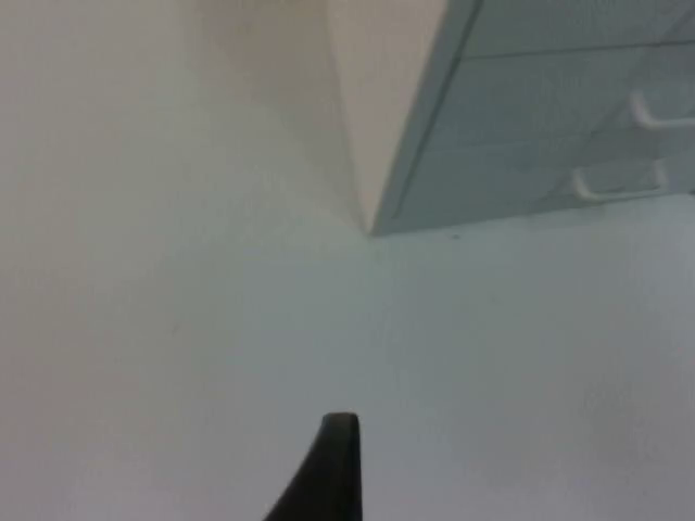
- Estimate the camera's range to the surface at (24,202). Roughly is fine. Tell me briefly.
- Somewhere near 47 centimetres.
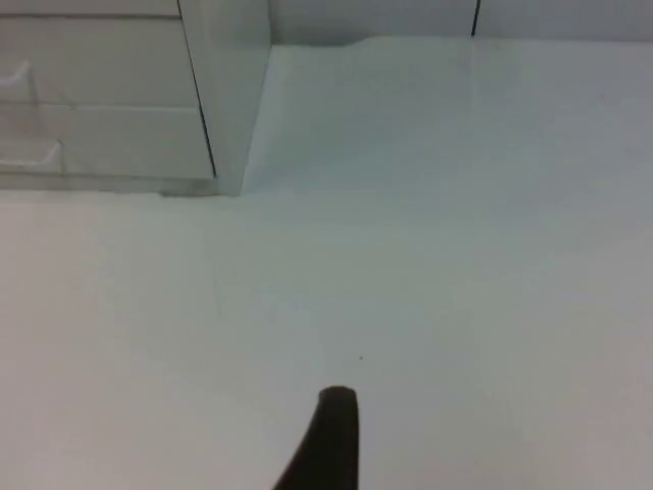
- Estimate the camera's range to the surface at (596,278). Roughly is fine. Tell me briefly.
- Somewhere near 49 centimetres.
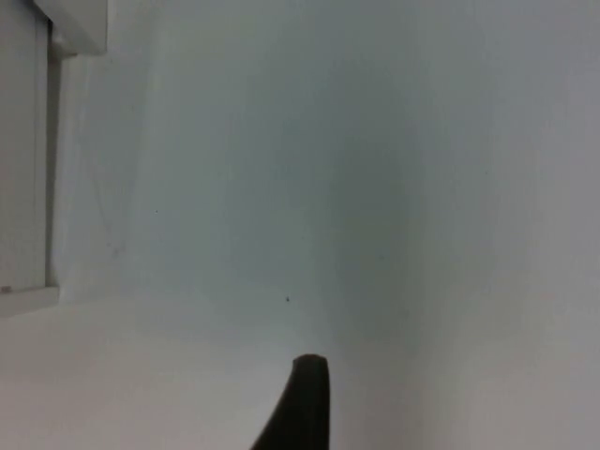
- Estimate the camera's range to the surface at (226,54). Roughly is fine. Tell me briefly.
- Somewhere near 38 centimetres.
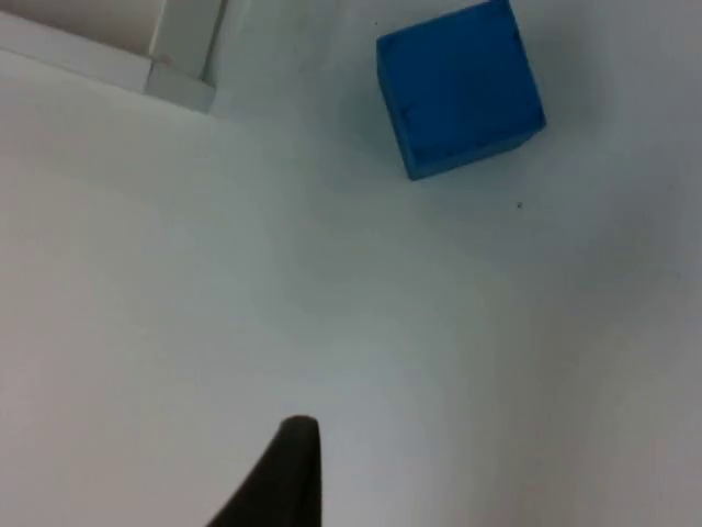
- Estimate the camera's range to the surface at (431,450). Roughly is fine. Tell me briefly.
- Somewhere near 29 centimetres.
